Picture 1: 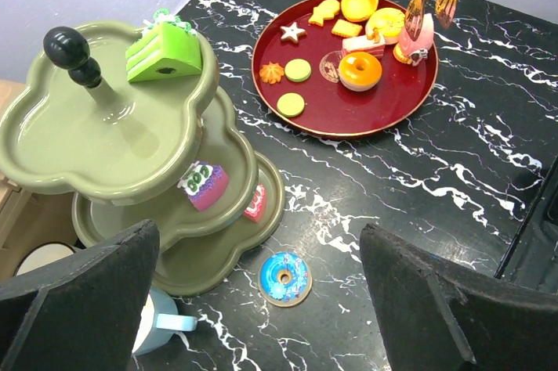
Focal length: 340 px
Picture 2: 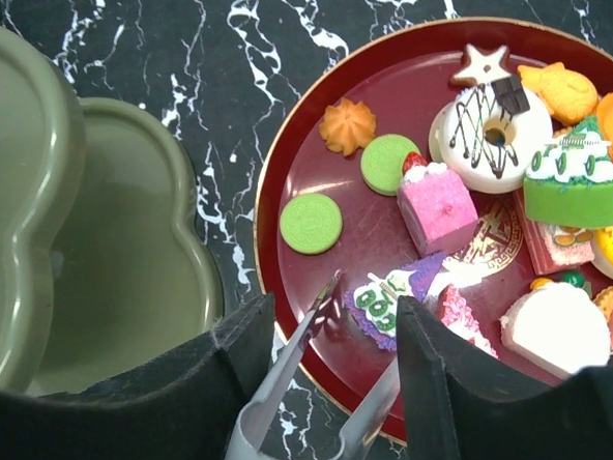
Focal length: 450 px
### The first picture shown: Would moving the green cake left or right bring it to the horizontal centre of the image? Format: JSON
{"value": "right"}

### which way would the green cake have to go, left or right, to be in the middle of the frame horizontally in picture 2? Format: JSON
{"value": "left"}

